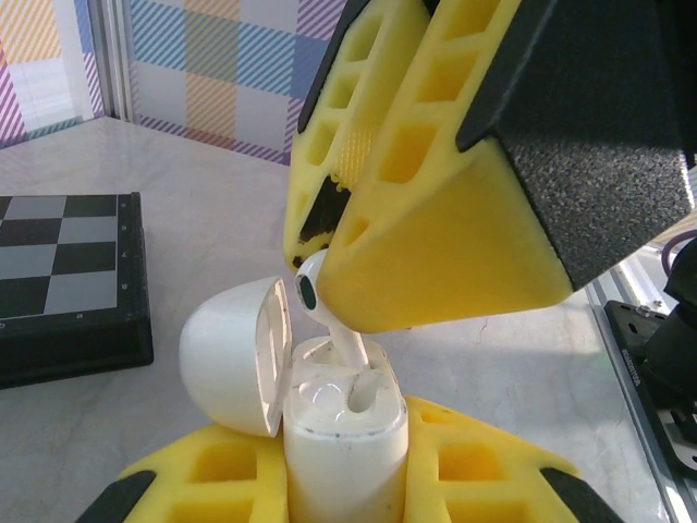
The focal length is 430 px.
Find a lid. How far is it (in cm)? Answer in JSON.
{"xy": [235, 338], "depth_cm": 6.1}
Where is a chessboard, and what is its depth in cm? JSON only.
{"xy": [73, 280], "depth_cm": 29.1}
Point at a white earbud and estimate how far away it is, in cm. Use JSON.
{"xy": [346, 340], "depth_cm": 7.9}
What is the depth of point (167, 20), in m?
0.642
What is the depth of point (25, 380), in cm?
26.4
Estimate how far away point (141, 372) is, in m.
0.289
